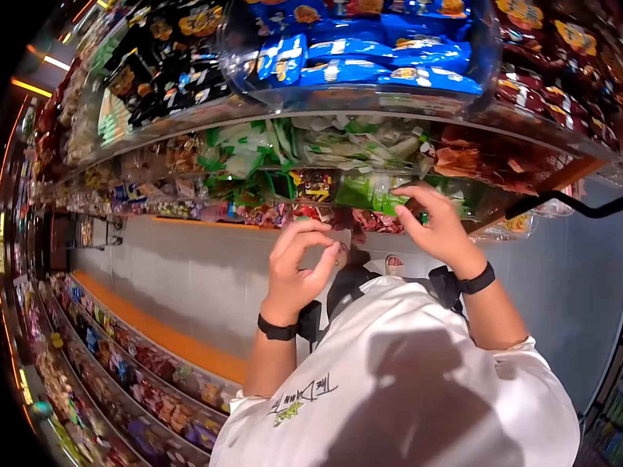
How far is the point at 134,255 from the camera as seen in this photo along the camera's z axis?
215.7 cm

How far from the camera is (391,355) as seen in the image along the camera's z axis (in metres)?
0.261

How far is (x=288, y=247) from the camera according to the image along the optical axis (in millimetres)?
285

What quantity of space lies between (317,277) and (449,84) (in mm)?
270

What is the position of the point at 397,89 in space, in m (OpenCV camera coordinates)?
(0.072, -0.129, 0.173)

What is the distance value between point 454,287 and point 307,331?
25.0 centimetres

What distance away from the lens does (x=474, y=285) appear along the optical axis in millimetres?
286

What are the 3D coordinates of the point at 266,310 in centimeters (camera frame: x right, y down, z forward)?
(-6.9, 11.4, 33.8)

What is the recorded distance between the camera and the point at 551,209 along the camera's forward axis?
40.7cm

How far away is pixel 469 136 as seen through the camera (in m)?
0.300

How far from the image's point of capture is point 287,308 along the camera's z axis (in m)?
0.316

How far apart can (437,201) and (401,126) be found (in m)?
0.154

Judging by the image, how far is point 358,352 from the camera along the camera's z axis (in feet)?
0.907

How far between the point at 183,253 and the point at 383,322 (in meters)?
2.048

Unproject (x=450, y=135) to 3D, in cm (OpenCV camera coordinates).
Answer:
(22.7, -16.7, 32.3)

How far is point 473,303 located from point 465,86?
0.304 meters

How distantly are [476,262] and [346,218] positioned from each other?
690 millimetres

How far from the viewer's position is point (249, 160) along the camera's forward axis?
1.646ft
